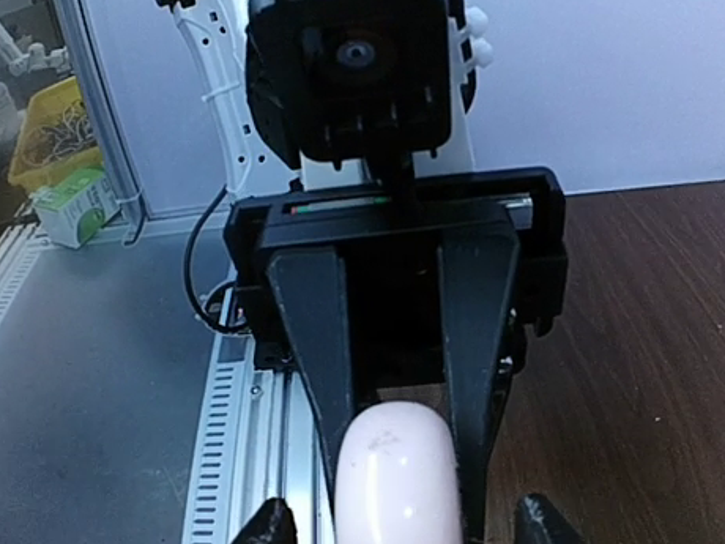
I need to know: is the point at [78, 469] nearer the camera than the point at [82, 67] is? Answer yes or no.
Yes
Find the depth of the point at [278, 167]. Round it. Say it as you would aloud.
Eighteen inches
Tell me how far into the scene the point at [632, 262] sits, measured from the camera. Round it. Say it as you would aloud.
Twenty-three inches
